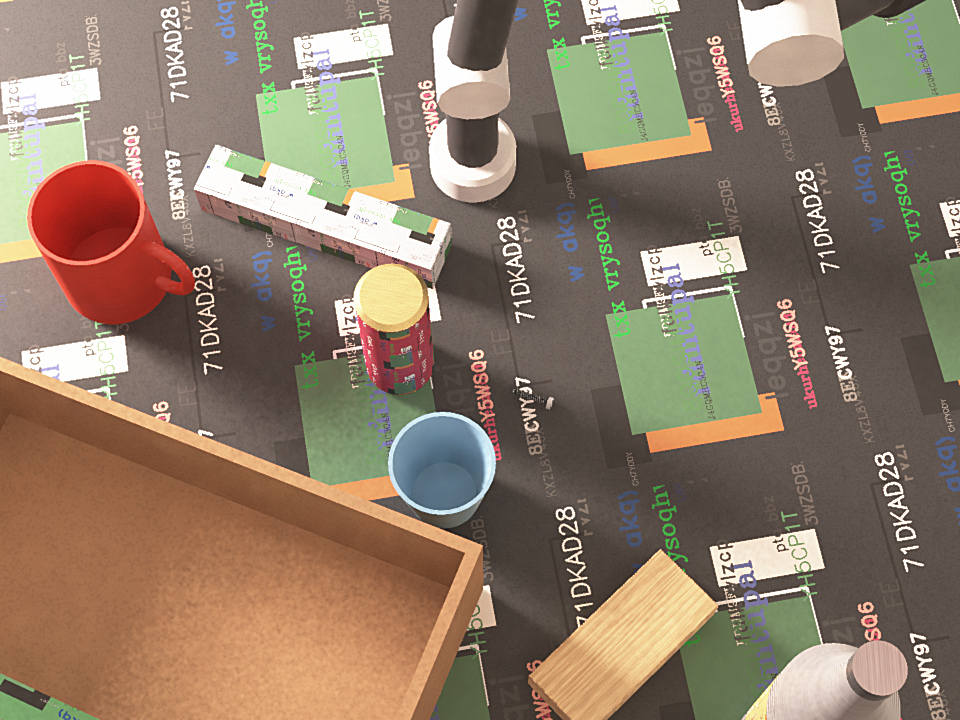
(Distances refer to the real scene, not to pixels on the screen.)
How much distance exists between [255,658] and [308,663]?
3.9 centimetres

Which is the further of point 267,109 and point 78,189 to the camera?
point 267,109

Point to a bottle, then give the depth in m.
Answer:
[836,685], 0.930 m

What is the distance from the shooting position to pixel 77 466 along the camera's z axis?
1.248 meters

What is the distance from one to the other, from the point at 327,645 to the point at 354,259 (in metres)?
0.310

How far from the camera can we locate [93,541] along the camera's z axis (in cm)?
122.6

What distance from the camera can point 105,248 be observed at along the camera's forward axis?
131.6 centimetres

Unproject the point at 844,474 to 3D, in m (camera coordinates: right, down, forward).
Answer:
(0.277, 0.087, 1.246)

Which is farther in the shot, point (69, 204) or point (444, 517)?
point (69, 204)

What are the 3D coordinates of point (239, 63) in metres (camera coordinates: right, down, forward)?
(-0.203, -0.251, 1.384)

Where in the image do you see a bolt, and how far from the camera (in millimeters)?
(535, 398), 1263 millimeters

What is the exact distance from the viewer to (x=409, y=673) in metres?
1.188

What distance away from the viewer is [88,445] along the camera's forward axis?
1.255 m

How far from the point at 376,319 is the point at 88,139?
36.1 centimetres

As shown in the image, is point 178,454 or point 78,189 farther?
point 78,189

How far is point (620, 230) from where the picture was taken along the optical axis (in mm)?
1324

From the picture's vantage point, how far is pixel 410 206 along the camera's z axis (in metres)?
1.333

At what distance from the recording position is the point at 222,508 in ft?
4.053

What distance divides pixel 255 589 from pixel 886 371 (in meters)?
0.514
